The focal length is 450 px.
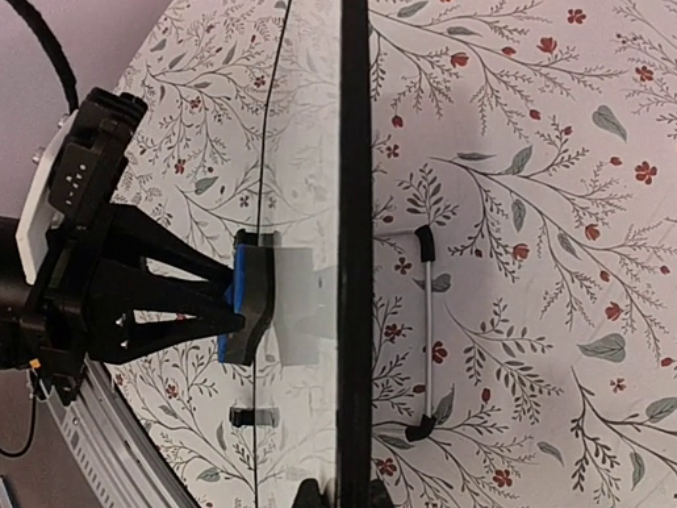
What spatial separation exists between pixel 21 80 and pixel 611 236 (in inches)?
28.37

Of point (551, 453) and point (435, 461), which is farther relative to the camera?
point (435, 461)

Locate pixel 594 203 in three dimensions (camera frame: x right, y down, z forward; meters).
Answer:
(0.177, -0.036, 0.275)

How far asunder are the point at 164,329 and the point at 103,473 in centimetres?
38.8

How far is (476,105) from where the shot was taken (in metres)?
0.324

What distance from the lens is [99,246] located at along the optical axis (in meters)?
0.190

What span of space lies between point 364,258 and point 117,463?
51.5cm

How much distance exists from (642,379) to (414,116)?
260 millimetres

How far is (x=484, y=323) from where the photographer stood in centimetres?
29.8

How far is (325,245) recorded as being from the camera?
9.3cm

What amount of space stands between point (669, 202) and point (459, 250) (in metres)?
0.159

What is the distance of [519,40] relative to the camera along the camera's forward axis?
0.315 meters

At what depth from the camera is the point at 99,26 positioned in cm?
53.0

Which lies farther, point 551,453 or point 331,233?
point 551,453

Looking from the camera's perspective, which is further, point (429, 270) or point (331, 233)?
point (429, 270)

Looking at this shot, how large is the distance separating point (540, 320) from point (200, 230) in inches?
12.63

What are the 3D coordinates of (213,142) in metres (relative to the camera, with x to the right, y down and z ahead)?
(-0.129, -0.116, 0.444)

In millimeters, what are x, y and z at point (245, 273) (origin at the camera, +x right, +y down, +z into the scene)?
(-46, 9, 218)

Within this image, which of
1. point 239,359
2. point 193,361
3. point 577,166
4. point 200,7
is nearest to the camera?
point 239,359

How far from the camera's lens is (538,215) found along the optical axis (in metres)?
0.292

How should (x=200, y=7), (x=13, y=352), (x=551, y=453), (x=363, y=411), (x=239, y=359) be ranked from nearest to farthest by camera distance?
(x=363, y=411) < (x=239, y=359) < (x=551, y=453) < (x=13, y=352) < (x=200, y=7)

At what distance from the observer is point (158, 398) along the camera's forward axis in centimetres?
42.7

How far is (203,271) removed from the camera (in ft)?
0.726
